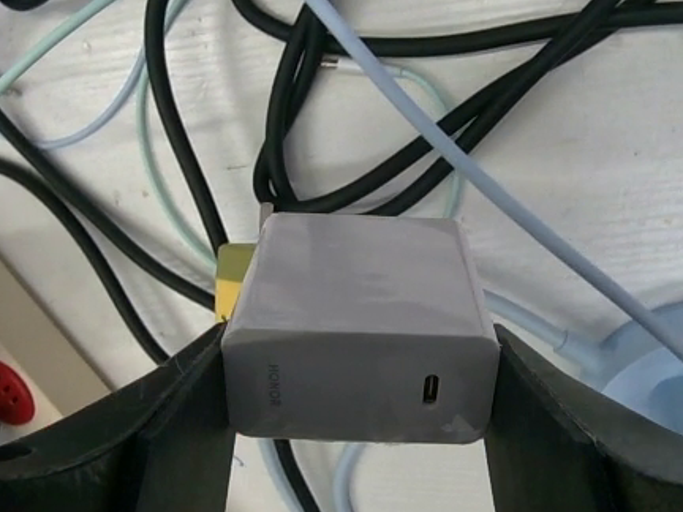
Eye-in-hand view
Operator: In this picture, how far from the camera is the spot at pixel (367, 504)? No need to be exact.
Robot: Around 0.30 metres.
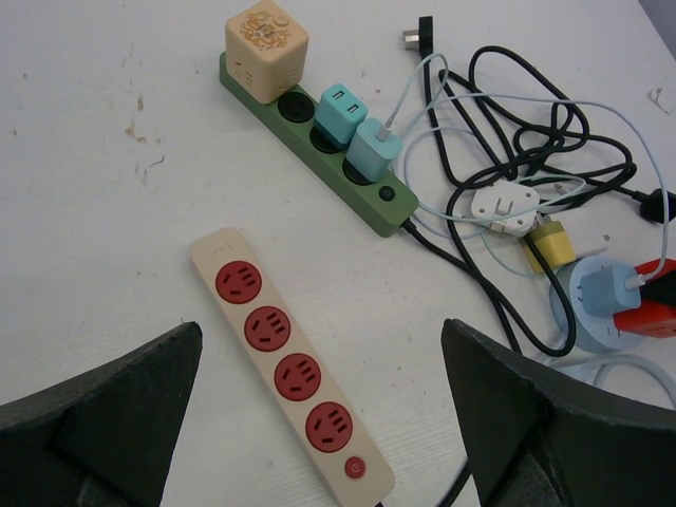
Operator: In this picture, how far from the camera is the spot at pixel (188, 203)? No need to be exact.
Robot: Around 0.38 metres.
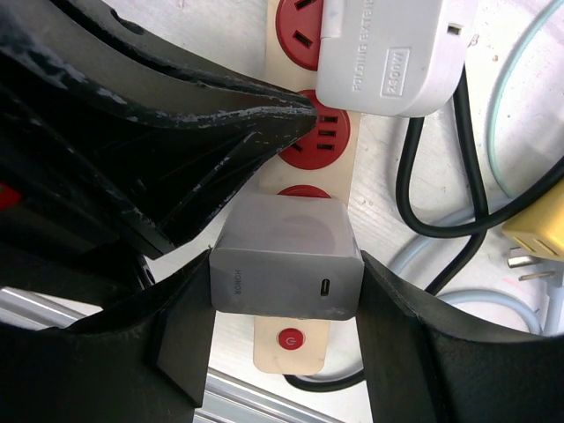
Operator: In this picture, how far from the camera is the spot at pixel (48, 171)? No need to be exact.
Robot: Around 0.07 metres.
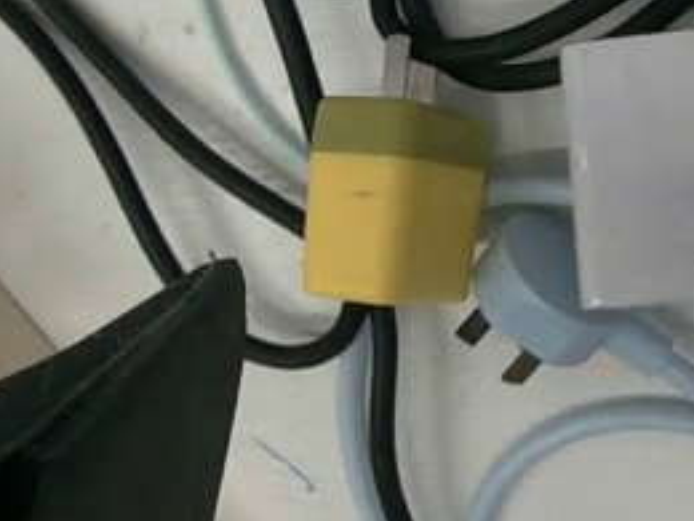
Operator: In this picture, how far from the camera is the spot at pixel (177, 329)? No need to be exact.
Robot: Around 0.12 metres.
